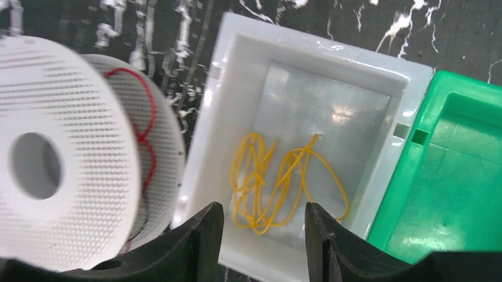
Which sideways direction, right or left, would bring the gripper nearer to the white perforated spool at column 44, row 97 as the camera sees it?

left

If this photo were flipped top-to-bottom, on which side would the white perforated spool at column 44, row 97 appear, right or left?

left

